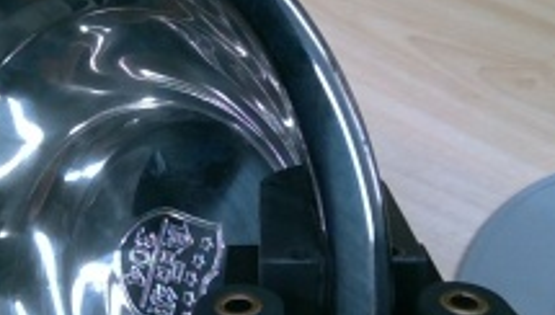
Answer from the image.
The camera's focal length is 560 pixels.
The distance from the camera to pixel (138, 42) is fifteen centimetres.
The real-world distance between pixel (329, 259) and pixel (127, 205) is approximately ten centimetres.
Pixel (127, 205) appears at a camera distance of seventeen centimetres.
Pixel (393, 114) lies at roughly twenty-seven centimetres from the camera.
